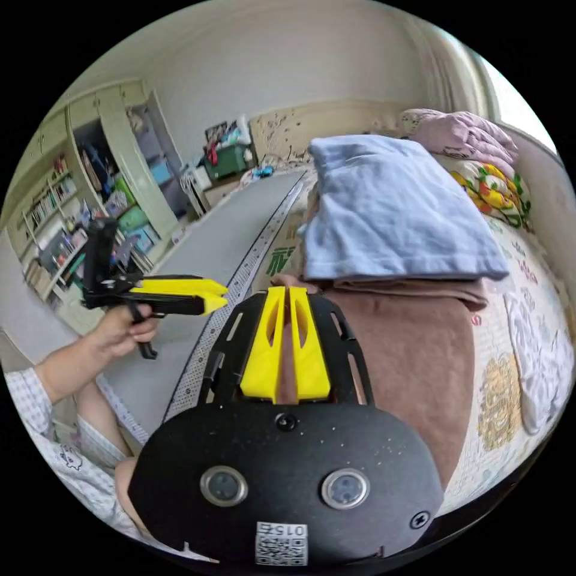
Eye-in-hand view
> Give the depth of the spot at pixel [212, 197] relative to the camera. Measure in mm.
1771 millimetres
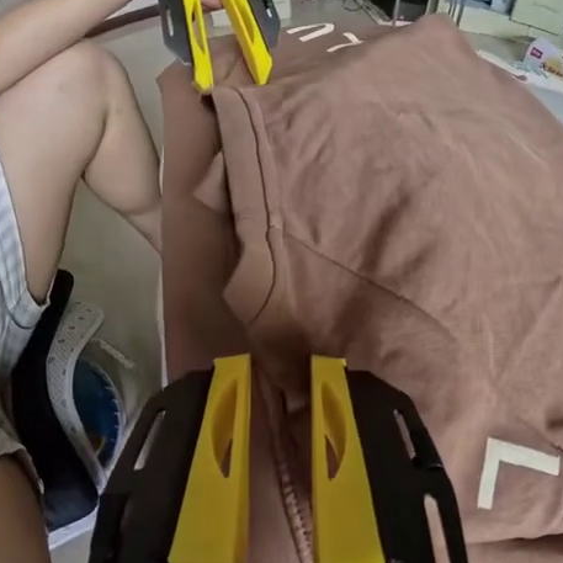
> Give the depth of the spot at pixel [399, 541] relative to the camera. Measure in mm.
53 millimetres
